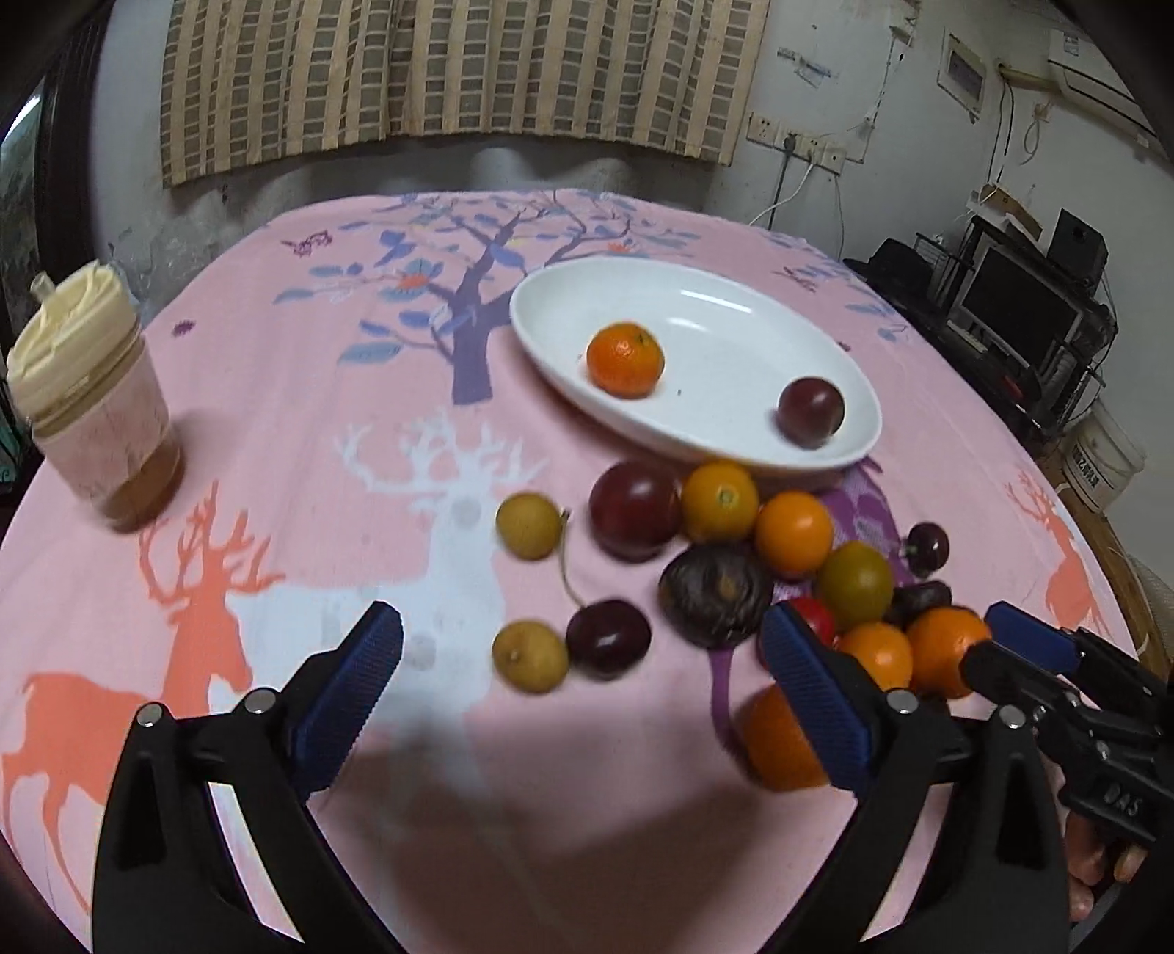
(1) Would shifting the dark plum located at x=809, y=410 a little to the right in the picture bring it closer to the cherry located at x=608, y=637 there?
Solution: No
(2) Which way should I push the cherry located at x=608, y=637 to get it closer to the dark plum located at x=809, y=410: left or right, from the camera's view?
Solution: Right
(3) Assuming the mandarin located at x=624, y=360 and the cherry located at x=608, y=637 were identical in real size, which would cover fewer pixels, the mandarin located at x=624, y=360 or the cherry located at x=608, y=637?
Solution: The mandarin
(4) Measuring distance in pixels from the image's bottom edge, which of the mandarin located at x=624, y=360 or the cherry located at x=608, y=637 is closer?
Solution: The cherry
(5) Would a student be correct in claiming the camera is closer to the cherry located at x=608, y=637 than to the dark plum located at x=809, y=410?
Solution: Yes
(6) With y measured downward from the top of the image, whose center has the lower y number, the cherry located at x=608, y=637 or the dark plum located at x=809, y=410?
Solution: The dark plum
